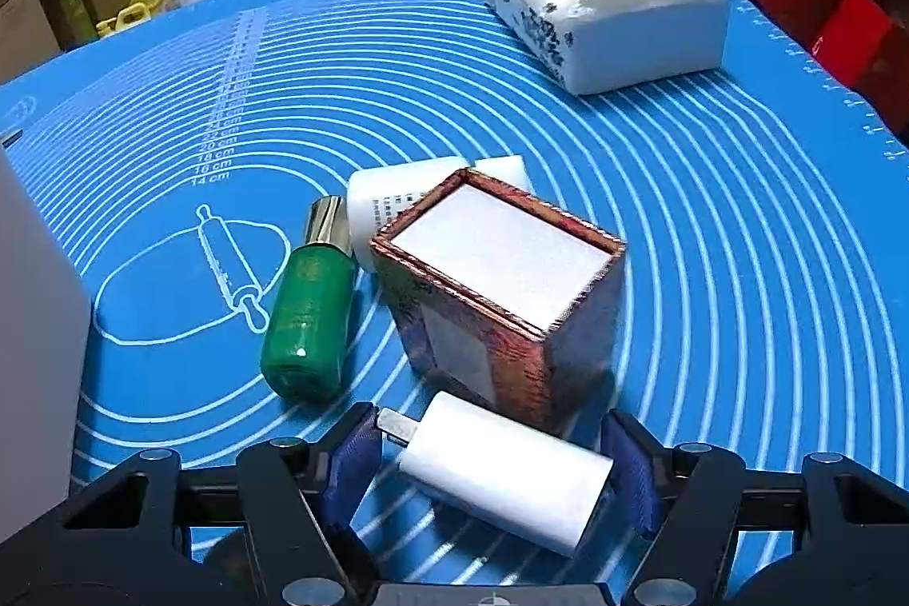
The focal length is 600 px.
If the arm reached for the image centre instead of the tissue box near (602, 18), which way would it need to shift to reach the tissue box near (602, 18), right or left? right
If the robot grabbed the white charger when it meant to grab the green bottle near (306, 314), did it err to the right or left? right
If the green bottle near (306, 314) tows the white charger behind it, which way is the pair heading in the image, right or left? left
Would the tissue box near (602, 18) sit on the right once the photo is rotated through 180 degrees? no
